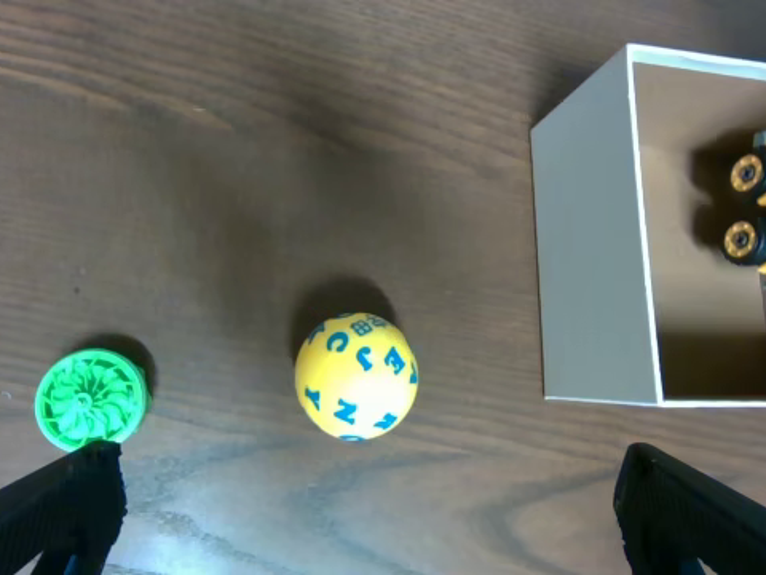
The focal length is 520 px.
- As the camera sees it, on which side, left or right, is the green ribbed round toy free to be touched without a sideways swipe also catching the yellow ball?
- left
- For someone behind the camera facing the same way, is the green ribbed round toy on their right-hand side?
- no
